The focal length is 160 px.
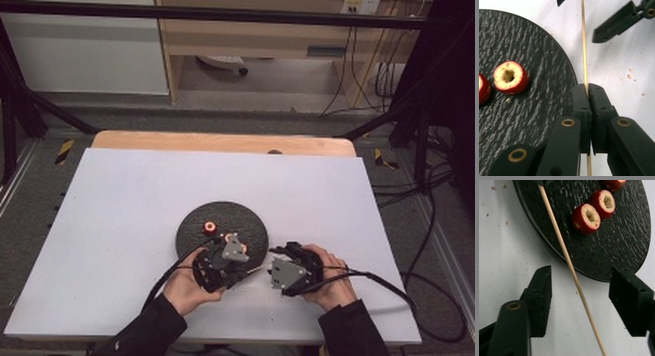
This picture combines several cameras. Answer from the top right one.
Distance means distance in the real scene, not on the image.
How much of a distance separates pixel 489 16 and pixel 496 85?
0.271 ft

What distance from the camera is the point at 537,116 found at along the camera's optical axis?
140 millimetres

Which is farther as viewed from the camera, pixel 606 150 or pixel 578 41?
pixel 578 41

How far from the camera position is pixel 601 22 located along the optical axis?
191mm

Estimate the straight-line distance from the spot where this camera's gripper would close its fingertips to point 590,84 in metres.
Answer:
0.013

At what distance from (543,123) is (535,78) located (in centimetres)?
4.4

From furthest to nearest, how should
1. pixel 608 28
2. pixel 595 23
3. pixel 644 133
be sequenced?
pixel 595 23
pixel 608 28
pixel 644 133

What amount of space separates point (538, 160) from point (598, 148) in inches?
1.27

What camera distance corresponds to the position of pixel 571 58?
6.86 inches

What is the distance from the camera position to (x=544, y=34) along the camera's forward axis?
15.9cm

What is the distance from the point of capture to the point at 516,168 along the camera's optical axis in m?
0.051

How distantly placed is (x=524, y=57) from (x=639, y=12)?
0.109 m

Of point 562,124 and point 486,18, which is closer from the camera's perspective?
point 562,124

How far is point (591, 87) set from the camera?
0.323ft

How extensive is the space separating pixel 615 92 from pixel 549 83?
6.7cm

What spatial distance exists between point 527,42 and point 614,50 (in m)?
0.095

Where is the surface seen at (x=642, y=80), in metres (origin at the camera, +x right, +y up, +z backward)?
(0.078, 0.008, -0.163)

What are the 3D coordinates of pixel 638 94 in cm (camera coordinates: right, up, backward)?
(7.2, -0.6, -15.8)

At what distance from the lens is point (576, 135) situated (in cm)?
6.3

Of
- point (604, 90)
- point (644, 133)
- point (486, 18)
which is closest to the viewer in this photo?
point (644, 133)

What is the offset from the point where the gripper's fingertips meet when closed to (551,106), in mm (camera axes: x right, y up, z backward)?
(-26, -9, -26)

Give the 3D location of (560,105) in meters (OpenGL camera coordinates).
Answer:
(-0.006, -0.015, -0.138)

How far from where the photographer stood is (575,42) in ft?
0.595

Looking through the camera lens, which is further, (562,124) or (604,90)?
(604,90)

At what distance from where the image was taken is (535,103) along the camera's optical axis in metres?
0.144

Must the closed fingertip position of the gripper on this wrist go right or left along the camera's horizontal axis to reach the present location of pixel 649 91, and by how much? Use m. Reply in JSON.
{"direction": "right", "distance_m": 0.071}

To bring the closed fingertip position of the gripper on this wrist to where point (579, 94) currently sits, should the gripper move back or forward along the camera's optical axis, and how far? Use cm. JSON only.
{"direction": "back", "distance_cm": 2.0}
